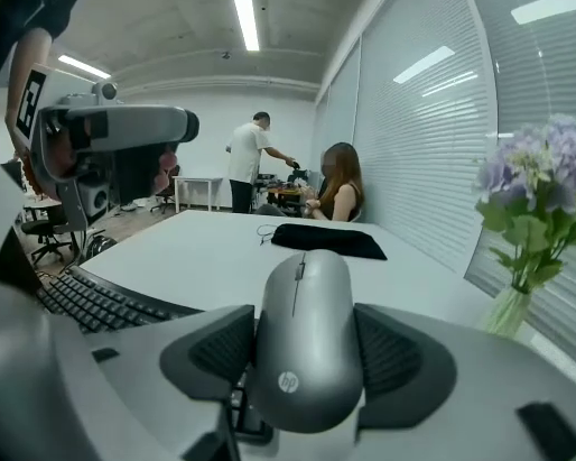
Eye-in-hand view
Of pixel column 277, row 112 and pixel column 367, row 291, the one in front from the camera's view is pixel column 367, row 291.
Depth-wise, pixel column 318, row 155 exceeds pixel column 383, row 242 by 1817 millimeters.
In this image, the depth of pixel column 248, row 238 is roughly 532 millimeters.
